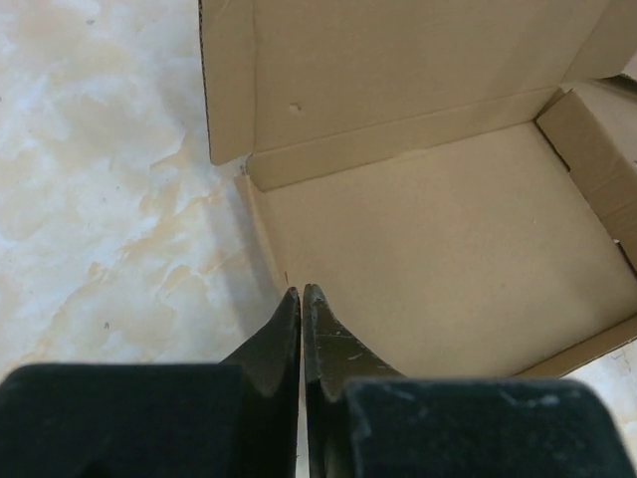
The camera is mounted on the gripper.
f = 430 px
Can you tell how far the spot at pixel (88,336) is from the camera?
Roughly 17.8cm from the viewpoint.
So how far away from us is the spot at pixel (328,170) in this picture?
About 22.7cm from the camera.
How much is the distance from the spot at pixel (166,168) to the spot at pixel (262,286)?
Around 7.6cm, point to point.
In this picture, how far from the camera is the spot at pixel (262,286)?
Depth: 20.4cm.
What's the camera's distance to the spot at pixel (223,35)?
The camera is 13.6cm from the spot at pixel (223,35).
